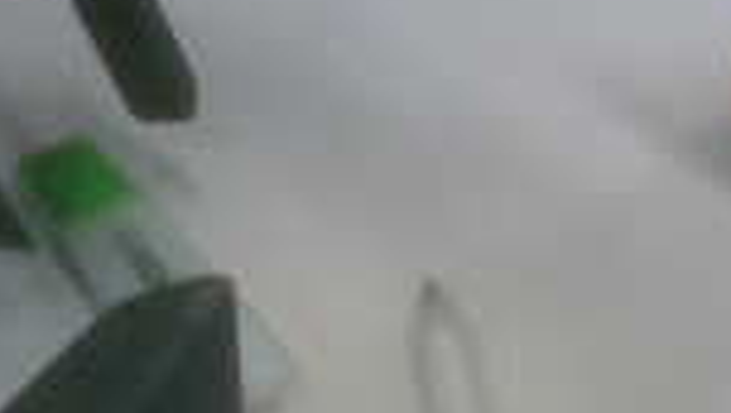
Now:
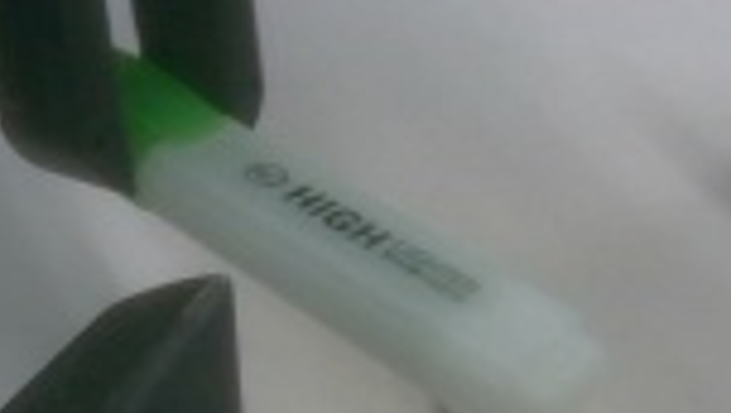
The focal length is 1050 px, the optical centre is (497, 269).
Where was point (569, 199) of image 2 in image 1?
[540, 187]
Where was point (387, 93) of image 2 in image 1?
[359, 126]
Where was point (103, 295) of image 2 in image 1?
hidden
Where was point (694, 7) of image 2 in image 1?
out of view
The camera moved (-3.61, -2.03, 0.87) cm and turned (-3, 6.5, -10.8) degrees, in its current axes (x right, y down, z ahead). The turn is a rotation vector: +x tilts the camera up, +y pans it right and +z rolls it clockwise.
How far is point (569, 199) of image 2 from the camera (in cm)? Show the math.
Match in image 1: (540, 187)
Lens distortion: small
Without the rotation = (540, 187) rotated by (3, -6.5, 10.8) degrees = (441, 130)
Shift in x = 441 - 569 = -128 px
Pixels from centre = 441 - 497 = -56 px
Depth = (focal length · move right - pixels from centre · move ahead) / shift = (1050 · (-3.61) - (-56) · 0.87) / (-128) = (-3790.5 - (-48.72)) / (-128) = -3741.78 / (-128) = 29.2 cm
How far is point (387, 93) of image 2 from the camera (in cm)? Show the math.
Match in image 1: (359, 126)
Lens distortion: small
Without the rotation = (359, 126) rotated by (3, -6.5, 10.8) degrees = (270, 31)
Shift in x = 270 - 387 = -117 px
Pixels from centre = 270 - 497 = -227 px
Depth = (focal length · move right - pixels from centre · move ahead) / shift = (1050 · (-3.61) - (-227) · 0.87) / (-117) = (-3790.5 - (-197.49)) / (-117) = -3593.01 / (-117) = 30.7 cm
